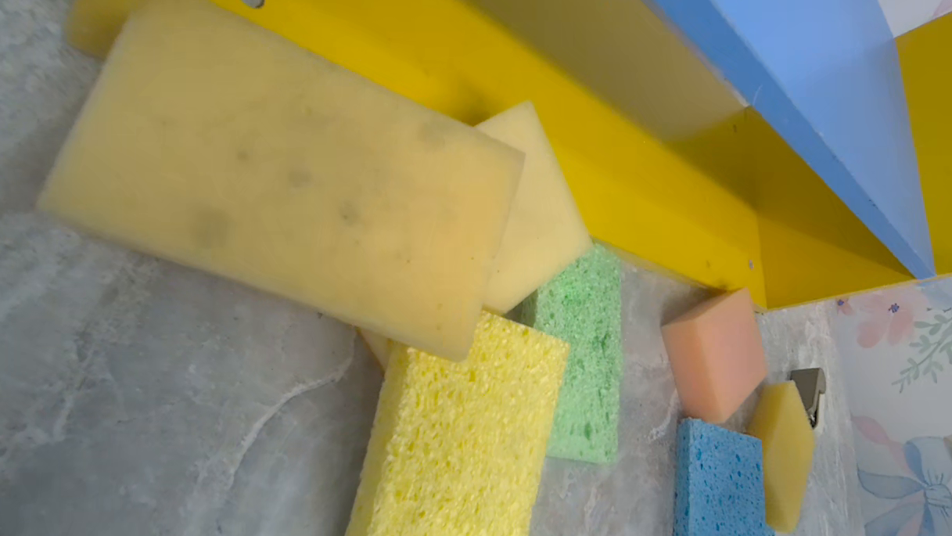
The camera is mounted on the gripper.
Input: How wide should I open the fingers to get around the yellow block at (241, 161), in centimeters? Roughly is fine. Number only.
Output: 7
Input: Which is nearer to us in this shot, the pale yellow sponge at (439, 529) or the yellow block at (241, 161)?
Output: yellow block
